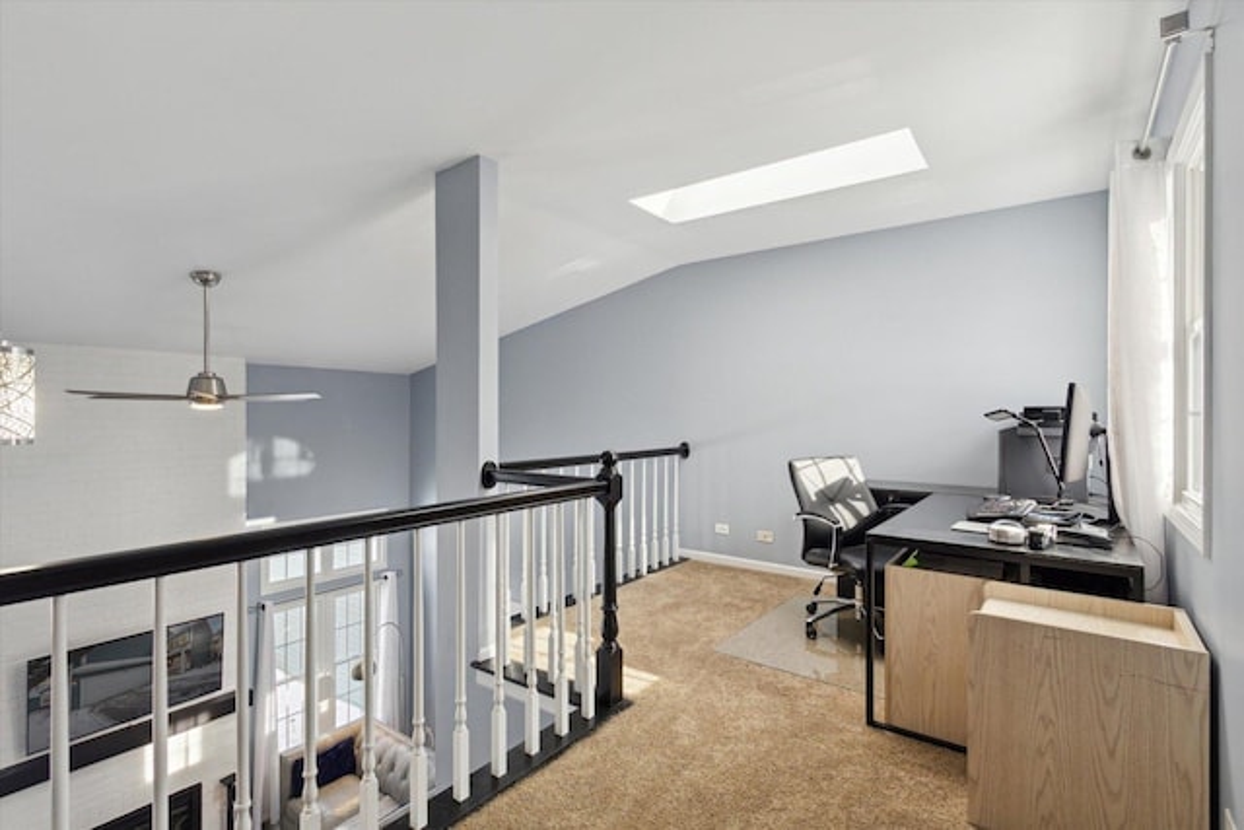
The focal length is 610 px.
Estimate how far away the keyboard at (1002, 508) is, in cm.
265.6
